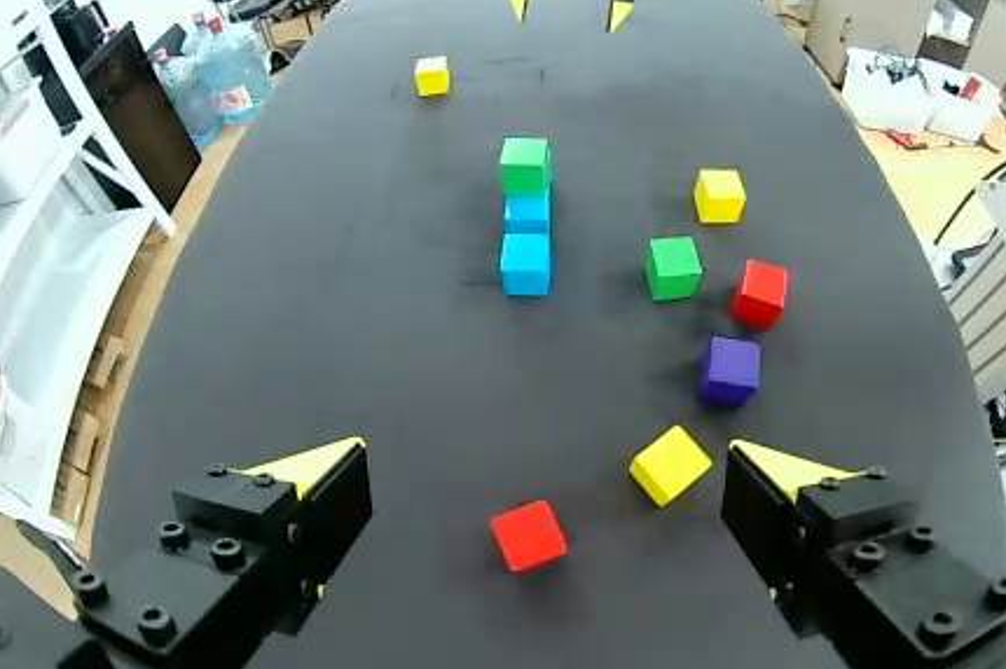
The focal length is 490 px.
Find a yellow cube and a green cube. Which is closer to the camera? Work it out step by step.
Yellow cube: pixel (670, 461), depth ≈ 23.6 cm
Green cube: pixel (674, 270), depth ≈ 30.8 cm
Compare the depths: 23.6 < 30.8
Answer: yellow cube
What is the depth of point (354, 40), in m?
0.593
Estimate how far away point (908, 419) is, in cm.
26.0
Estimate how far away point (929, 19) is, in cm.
144.6
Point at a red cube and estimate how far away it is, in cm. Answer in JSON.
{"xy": [529, 536], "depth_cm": 21.7}
